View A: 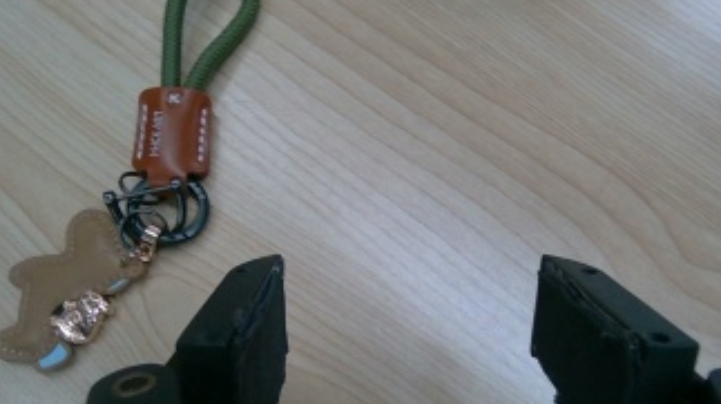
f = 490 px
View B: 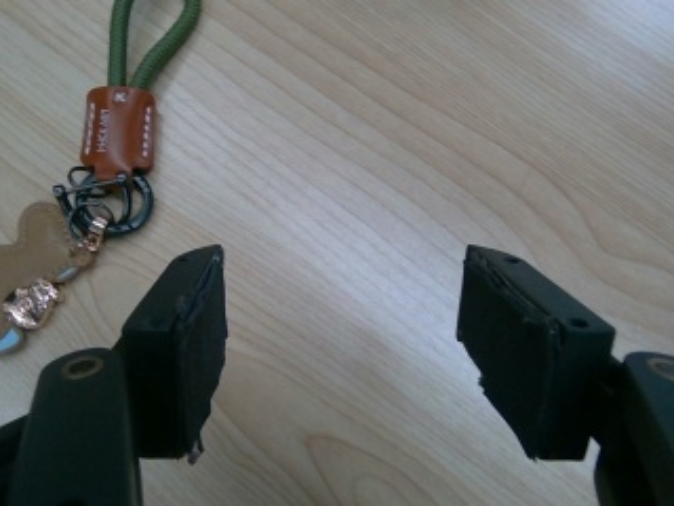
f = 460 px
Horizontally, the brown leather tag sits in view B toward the left.
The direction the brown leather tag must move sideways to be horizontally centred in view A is right.
